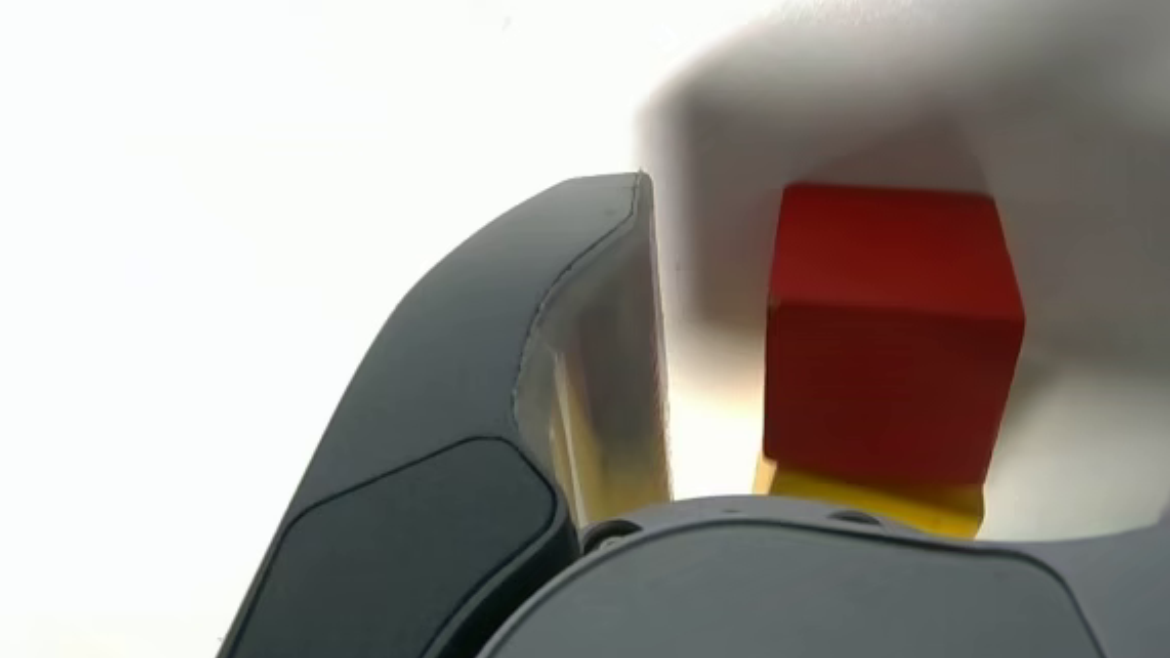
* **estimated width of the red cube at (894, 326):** 4 centimetres
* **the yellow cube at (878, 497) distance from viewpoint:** 15 centimetres
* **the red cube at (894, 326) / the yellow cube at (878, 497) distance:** 4 centimetres
